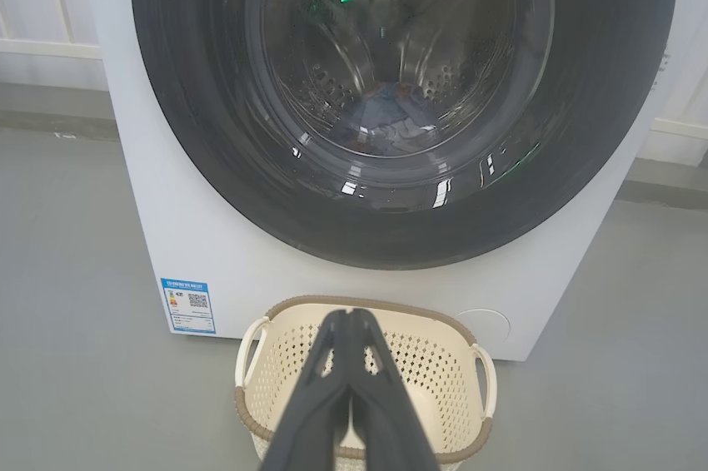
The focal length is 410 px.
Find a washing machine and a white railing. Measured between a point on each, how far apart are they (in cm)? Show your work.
Washing machine: pixel (474, 147), depth ≈ 45.6 cm
White railing: pixel (4, 43), depth ≈ 103.9 cm
Difference in the image plane ≈ 116.6 cm
Depth difference = 103.9 − 45.6 = 58.3 cm
Distance = √(difference in the image plane² + depth difference²) = √(116.6² + 58.3²) = 130.4 cm
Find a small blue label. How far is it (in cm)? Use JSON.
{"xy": [185, 293], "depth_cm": 56.9}
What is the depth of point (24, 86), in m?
1.151
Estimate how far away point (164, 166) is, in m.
0.454
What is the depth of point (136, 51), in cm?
38.6
